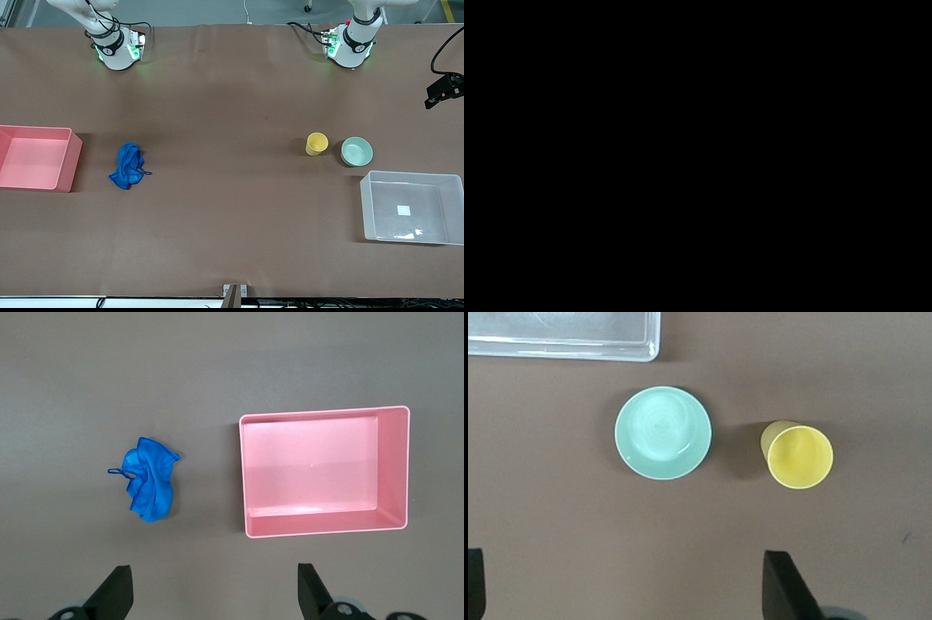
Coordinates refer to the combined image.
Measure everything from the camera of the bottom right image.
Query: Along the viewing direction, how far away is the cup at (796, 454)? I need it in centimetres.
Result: Around 60 centimetres.
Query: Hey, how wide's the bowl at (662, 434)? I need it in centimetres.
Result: Around 13 centimetres, I'd say.
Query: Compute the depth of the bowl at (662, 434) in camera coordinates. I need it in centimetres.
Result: It's roughly 63 centimetres from the lens.
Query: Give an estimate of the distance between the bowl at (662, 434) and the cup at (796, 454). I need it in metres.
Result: Estimated: 0.17 metres.
